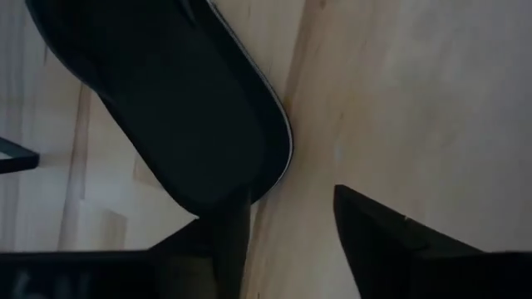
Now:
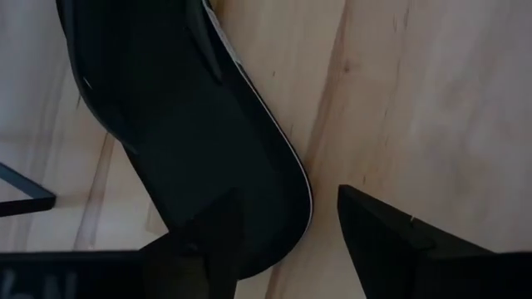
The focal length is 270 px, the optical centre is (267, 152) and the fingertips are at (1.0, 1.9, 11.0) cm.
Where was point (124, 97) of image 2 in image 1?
[94, 47]
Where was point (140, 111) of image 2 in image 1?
[113, 62]
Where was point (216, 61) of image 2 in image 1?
[188, 3]
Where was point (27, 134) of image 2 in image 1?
out of view
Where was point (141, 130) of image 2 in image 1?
[117, 82]
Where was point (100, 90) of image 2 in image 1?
[67, 39]
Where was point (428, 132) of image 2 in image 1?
[400, 68]
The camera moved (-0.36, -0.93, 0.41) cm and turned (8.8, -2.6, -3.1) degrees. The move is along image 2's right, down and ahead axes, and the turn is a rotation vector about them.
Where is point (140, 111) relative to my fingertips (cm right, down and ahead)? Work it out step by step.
Match in image 1: (113, 62)
Lens distortion: small, but the parallax is too slight for a reliable depth
Estimated depth ≈ 17.6 cm
Right of the camera = (x - centre x) × depth / focal length = (140 - 267) × 17.6 / 270 = -8.3 cm
Down from the camera = (y - centre y) × depth / focal length = (111 - 152) × 17.6 / 270 = -2.7 cm
Offset = (right, down, depth) - fingertips = (-8.3, -2.7, 17.6) - (1.0, 1.9, 11.0) = (-9.3, -4.6, 6.6) cm
Would closing now pinch that exact spot? no
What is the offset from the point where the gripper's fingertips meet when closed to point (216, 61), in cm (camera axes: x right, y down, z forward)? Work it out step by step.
Match in image 1: (188, 3)
Lens distortion: small, but the parallax is too slight for a reliable depth
Estimated depth ≈ 15.9 cm
Right of the camera = (x - centre x) × depth / focal length = (216 - 267) × 15.9 / 270 = -3.0 cm
Down from the camera = (y - centre y) × depth / focal length = (61 - 152) × 15.9 / 270 = -5.4 cm
Offset = (right, down, depth) - fingertips = (-3.0, -5.4, 15.9) - (1.0, 1.9, 11.0) = (-4.0, -7.3, 4.9) cm
Would closing now pinch that exact spot? no
